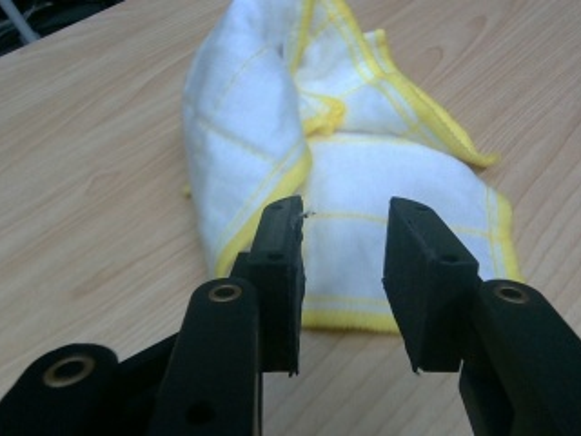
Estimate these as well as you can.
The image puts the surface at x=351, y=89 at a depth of 201 mm.
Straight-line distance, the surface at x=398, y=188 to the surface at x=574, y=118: 116 mm.
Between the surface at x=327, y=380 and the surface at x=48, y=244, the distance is 156 mm.
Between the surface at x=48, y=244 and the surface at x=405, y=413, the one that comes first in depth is the surface at x=405, y=413.
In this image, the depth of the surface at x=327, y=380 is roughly 148 mm.
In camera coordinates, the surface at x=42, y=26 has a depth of 1626 mm.
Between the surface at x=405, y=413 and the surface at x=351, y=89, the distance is 150 mm.
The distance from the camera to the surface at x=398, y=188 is 177 mm.
